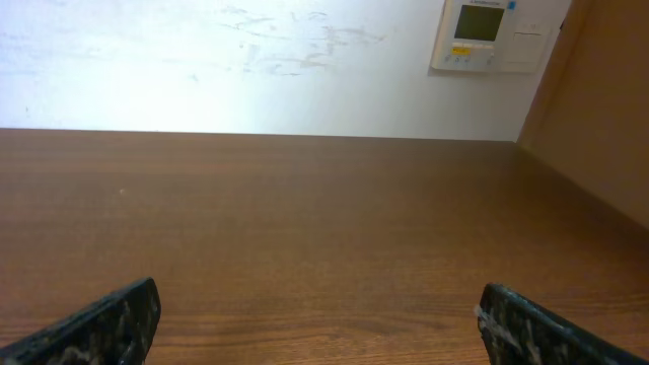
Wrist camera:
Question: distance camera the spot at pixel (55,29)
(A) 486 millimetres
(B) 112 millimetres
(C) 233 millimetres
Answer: A

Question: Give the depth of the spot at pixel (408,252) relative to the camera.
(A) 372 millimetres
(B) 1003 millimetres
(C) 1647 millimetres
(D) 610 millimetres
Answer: A

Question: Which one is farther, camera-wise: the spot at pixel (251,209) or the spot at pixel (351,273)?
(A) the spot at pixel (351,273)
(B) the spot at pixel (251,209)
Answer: B

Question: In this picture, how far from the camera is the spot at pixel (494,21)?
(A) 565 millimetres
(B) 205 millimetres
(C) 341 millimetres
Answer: A

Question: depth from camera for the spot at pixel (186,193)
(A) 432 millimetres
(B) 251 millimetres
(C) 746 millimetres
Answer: A

